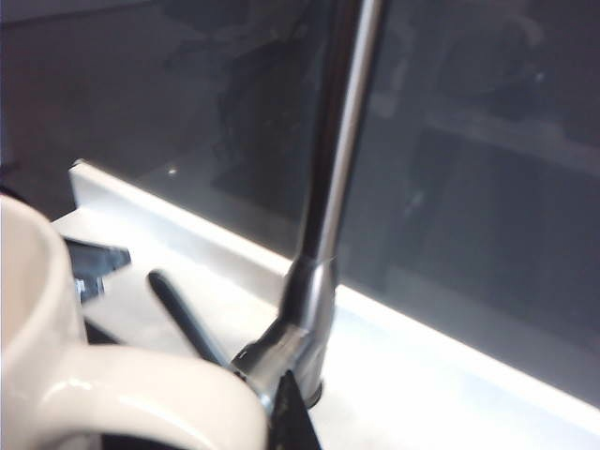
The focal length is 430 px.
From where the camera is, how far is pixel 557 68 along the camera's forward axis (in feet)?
0.708

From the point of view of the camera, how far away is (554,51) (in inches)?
8.39

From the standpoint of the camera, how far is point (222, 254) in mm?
420

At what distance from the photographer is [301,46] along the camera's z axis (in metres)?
0.275

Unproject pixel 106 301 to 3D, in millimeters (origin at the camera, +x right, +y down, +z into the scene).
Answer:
(-182, 71, 392)

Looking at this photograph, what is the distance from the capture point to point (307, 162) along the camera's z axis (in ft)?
1.045

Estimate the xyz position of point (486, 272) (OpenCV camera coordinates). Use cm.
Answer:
(12.4, 3.3, 29.3)

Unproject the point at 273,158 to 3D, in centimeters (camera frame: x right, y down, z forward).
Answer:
(-2.5, -5.1, 33.4)

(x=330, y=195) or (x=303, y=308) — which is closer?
(x=330, y=195)

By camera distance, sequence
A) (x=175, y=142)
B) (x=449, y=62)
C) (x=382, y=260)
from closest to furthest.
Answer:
(x=449, y=62), (x=382, y=260), (x=175, y=142)

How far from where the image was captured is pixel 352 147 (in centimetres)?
22.5

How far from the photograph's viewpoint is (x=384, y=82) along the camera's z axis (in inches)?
10.35

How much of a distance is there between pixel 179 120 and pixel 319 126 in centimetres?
18.6

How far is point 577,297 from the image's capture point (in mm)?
269

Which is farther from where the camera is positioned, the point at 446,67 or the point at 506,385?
the point at 506,385

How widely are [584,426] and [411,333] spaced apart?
0.425ft

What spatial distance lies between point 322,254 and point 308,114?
10.0 cm

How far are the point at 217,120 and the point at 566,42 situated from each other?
239 mm

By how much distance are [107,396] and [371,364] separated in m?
0.341

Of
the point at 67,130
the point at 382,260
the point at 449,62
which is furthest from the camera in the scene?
the point at 67,130

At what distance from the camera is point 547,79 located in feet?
0.724

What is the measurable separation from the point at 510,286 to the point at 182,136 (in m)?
0.285

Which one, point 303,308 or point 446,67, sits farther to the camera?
point 303,308
